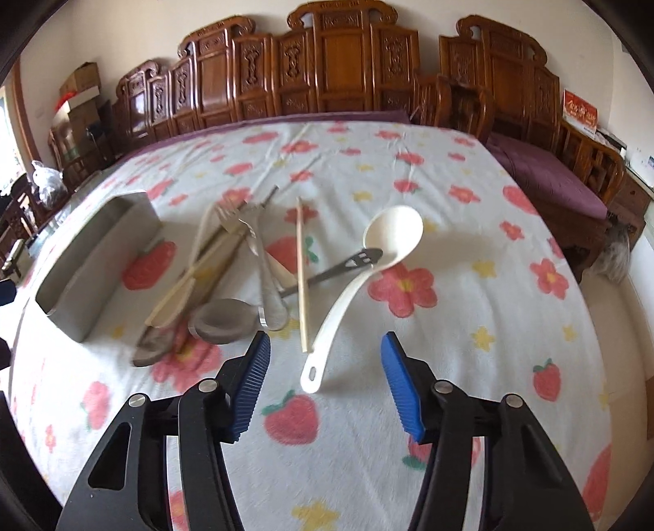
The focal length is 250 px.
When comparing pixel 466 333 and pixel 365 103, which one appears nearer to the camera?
pixel 466 333

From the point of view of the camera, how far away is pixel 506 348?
0.148 meters

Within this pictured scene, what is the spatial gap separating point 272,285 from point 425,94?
0.873m

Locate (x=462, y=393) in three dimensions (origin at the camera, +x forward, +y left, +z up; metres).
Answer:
(0.069, -0.046, -0.039)

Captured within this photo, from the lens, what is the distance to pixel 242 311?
0.188 m

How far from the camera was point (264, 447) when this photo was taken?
0.123 meters

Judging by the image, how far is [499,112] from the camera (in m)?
0.788

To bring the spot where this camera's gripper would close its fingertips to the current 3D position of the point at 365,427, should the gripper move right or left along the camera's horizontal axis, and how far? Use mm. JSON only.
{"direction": "right", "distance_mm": 22}

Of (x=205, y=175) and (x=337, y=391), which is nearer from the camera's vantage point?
(x=337, y=391)

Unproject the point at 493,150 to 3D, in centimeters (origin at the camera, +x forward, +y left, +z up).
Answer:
(58.3, -52.4, 39.1)

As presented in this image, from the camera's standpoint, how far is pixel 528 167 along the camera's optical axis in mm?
533

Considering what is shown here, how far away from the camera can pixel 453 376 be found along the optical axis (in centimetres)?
14.2

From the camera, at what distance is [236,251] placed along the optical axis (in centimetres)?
23.6

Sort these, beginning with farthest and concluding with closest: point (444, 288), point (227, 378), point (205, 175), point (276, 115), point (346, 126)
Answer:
point (276, 115)
point (346, 126)
point (205, 175)
point (444, 288)
point (227, 378)

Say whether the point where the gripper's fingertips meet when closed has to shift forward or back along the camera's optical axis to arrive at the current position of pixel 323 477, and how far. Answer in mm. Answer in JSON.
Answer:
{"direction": "back", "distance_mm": 20}

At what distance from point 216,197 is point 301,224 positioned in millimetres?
156

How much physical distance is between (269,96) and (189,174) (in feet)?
3.041

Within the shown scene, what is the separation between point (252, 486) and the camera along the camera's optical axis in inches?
4.14

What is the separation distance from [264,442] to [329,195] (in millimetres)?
259

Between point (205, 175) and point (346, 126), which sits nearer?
point (205, 175)

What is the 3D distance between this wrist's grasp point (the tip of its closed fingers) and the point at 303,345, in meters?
0.039

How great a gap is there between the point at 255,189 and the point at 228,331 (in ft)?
0.707

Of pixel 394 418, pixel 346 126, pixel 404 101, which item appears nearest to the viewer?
pixel 394 418

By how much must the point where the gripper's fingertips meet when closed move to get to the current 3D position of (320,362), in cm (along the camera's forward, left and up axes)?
(1.8, 0.4, -1.6)

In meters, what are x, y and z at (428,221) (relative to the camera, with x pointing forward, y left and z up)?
(0.246, -0.108, 0.057)

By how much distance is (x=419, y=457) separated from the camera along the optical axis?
0.111m

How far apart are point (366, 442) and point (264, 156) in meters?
0.431
